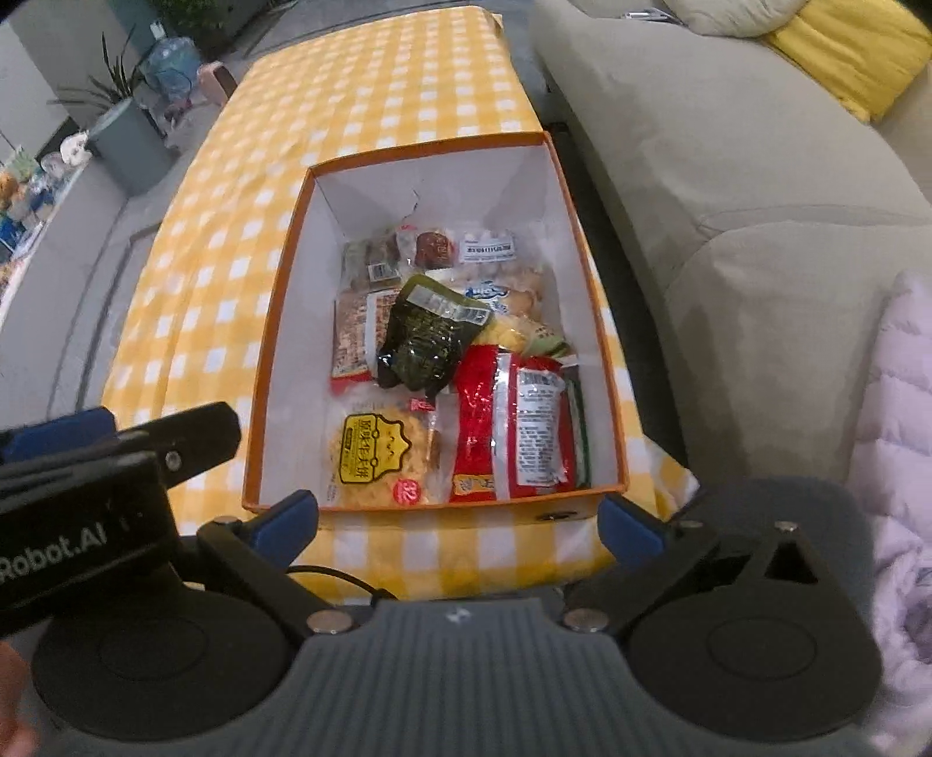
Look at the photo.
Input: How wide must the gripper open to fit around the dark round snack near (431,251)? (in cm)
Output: Looks like 3.3 centimetres.
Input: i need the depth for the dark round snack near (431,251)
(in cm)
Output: 37.7 centimetres from the camera.
